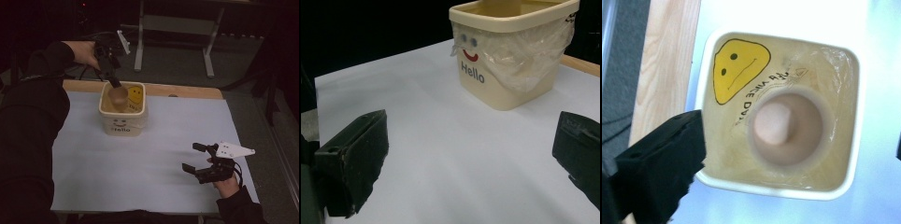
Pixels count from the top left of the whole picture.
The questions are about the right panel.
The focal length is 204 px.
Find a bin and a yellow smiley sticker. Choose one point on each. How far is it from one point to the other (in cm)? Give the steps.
Bin: at (854, 116), depth: about 19.5 cm
Yellow smiley sticker: at (736, 65), depth: about 23.6 cm
Gap across the image: about 13.5 cm
Depth gap = 23.6 - 19.5 = 4.1 cm
Total distance = sqrt(gap across the image^2 + depth gap^2) = sqrt(13.5^2 + 4.1^2) = 14.1 cm
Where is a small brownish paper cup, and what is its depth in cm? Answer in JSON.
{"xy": [787, 128], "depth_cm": 32.8}
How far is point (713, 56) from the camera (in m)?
0.20
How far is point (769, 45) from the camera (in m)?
0.21
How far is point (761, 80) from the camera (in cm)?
27.1
